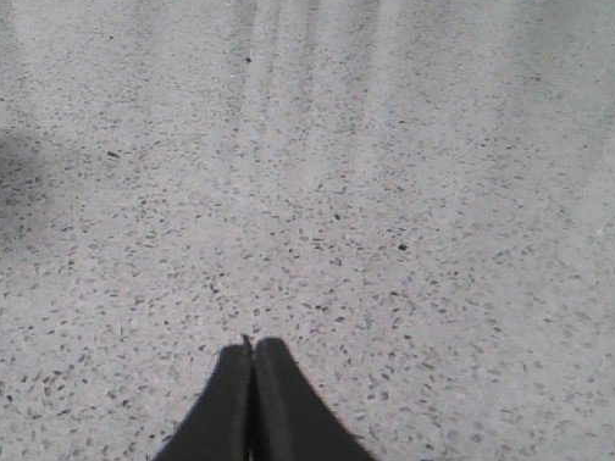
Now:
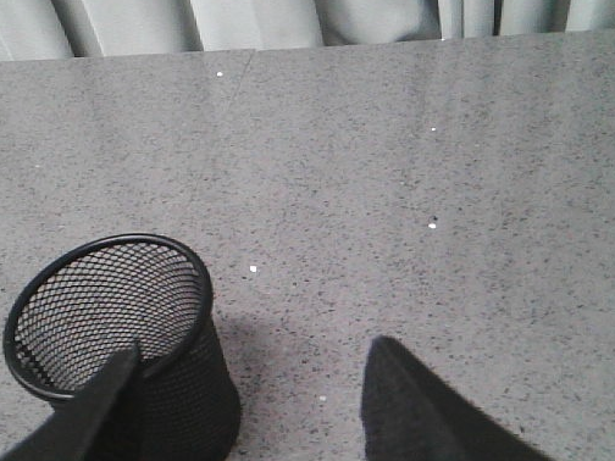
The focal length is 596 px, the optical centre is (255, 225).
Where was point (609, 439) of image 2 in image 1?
[435, 221]
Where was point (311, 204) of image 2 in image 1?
[106, 47]
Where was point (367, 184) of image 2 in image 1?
[176, 36]
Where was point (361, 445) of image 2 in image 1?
[132, 239]
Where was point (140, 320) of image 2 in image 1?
out of view
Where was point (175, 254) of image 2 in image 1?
out of view
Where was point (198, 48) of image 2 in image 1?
out of view
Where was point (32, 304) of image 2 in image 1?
out of view
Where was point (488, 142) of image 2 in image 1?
[310, 13]
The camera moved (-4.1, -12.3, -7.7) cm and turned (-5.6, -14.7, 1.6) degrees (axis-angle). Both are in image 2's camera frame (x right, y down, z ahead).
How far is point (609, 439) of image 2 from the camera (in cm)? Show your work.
Match in image 1: (435, 221)
Lens distortion: small
With the camera's turn undone = (435, 221) rotated by (5.6, 14.7, -1.6) degrees = (621, 150)
Disparity in y = 150 - 439 = -289 px
Pixels from centre = 150 - 225 = -75 px
Depth = (focal length * move down - pixels from centre * move ahead) / disparity = (596 * (-12.3) - (-75) * (-7.7)) / (-289) = (-7330.8 - 577.5) / (-289) = -7908.3 / (-289) = 27.4 cm
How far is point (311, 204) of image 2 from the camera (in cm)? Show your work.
Match in image 1: (106, 47)
Lens distortion: small
With the camera's turn undone = (106, 47) rotated by (5.6, 14.7, -1.6) degrees = (254, -10)
Disparity in y = -10 - 204 = -214 px
Pixels from centre = -10 - 225 = -235 px
Depth = (focal length * move down - pixels from centre * move ahead) / disparity = (596 * (-12.3) - (-235) * (-7.7)) / (-214) = (-7330.8 - 1809.5) / (-214) = -9140.3 / (-214) = 42.7 cm
